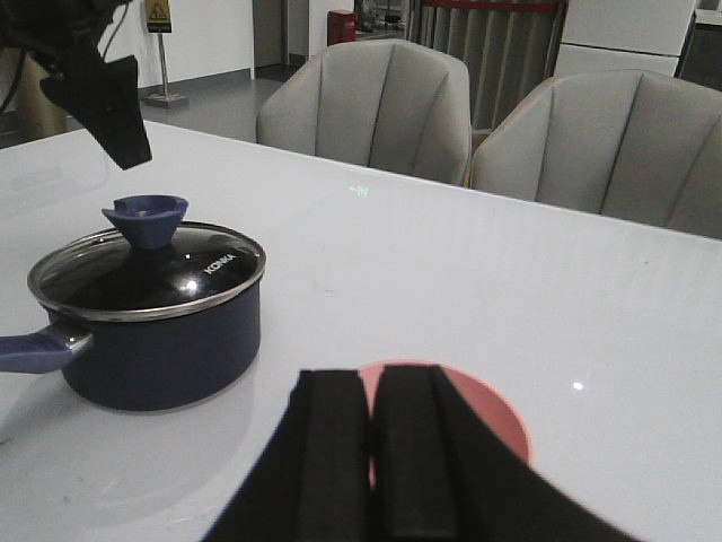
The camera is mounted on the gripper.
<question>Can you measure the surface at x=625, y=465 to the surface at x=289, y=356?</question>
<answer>27.5 centimeters</answer>
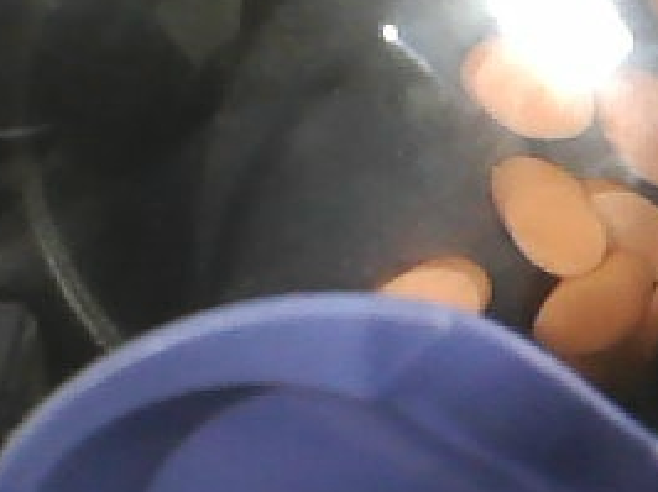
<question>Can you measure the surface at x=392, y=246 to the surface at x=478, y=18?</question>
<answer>5.0 centimeters</answer>
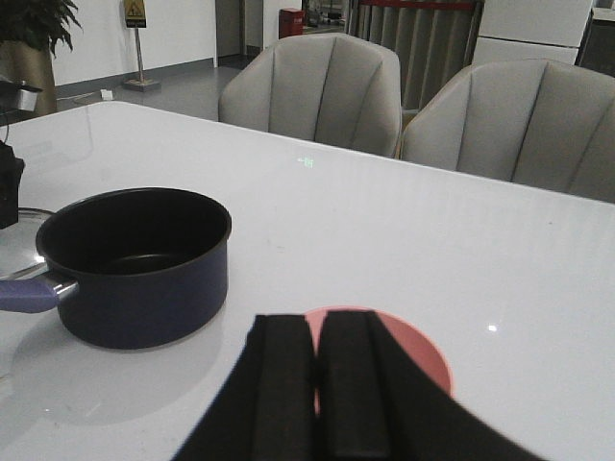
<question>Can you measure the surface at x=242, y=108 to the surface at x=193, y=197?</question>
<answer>76.8 centimeters</answer>
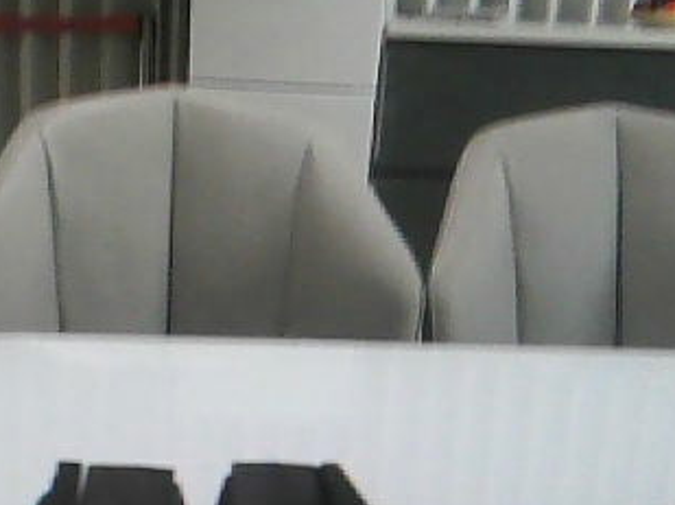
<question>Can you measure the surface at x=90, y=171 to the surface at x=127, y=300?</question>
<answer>14.5 centimeters</answer>
